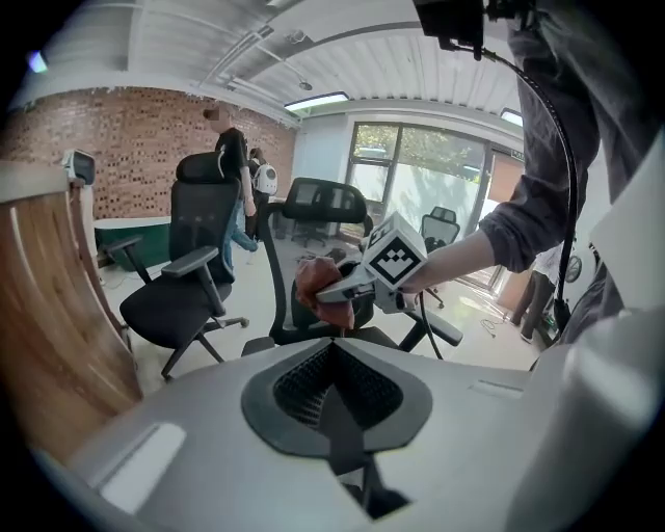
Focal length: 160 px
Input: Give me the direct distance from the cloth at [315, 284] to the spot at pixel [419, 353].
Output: Roughly 4.1 feet
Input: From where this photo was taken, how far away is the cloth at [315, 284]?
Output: Roughly 0.9 feet
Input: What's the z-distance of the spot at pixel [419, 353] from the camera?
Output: Roughly 3.4 feet
